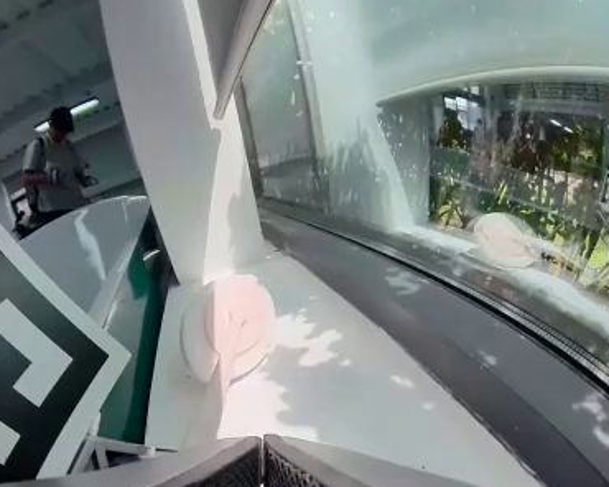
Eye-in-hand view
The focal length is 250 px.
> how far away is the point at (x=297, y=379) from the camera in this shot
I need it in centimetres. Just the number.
22.3
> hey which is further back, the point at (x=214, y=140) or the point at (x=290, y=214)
point at (x=290, y=214)
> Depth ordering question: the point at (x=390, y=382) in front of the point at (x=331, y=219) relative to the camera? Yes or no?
yes
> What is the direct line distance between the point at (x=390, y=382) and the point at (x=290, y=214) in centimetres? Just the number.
62.0
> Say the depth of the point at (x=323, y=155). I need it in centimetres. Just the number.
78.5
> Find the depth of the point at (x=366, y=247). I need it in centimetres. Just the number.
42.2
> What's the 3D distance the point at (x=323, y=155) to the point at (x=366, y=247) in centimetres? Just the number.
45.8
